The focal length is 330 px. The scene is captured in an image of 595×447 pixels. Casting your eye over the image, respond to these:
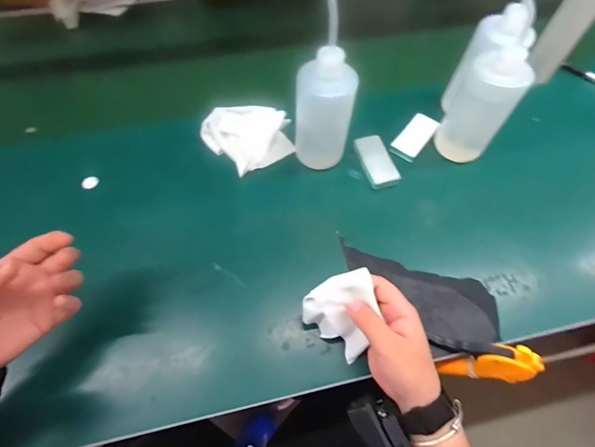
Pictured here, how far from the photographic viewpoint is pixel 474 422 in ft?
3.545

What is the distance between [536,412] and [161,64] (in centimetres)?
148.6

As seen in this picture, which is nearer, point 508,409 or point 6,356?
point 6,356

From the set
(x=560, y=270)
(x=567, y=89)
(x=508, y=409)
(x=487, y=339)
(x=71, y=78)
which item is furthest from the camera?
(x=508, y=409)

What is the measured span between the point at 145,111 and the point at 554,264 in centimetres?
93.1

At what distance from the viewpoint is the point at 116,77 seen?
2.565ft

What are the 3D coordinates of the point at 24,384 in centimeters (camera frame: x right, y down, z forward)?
(-30.2, 17.8, 36.6)

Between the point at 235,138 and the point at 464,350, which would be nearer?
the point at 464,350

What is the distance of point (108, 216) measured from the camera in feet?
1.783

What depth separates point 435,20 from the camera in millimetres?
954

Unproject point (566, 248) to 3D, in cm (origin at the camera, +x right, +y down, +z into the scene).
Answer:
(39.8, 3.8, 48.9)

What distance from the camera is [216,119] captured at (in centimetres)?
53.0

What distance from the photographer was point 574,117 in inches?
22.78

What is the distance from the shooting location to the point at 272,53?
69.6 cm

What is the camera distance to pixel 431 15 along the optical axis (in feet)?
3.103

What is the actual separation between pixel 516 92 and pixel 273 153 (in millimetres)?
340

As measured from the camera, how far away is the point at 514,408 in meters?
1.055

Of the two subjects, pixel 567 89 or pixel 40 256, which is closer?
pixel 40 256

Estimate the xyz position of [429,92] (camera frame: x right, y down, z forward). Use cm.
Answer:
(26.3, -26.1, 65.9)

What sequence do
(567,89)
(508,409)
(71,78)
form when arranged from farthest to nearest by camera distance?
(508,409) > (71,78) > (567,89)

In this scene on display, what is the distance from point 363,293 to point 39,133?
24.54 inches

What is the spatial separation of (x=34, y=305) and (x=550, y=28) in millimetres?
808

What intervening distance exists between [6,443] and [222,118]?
1.538 ft
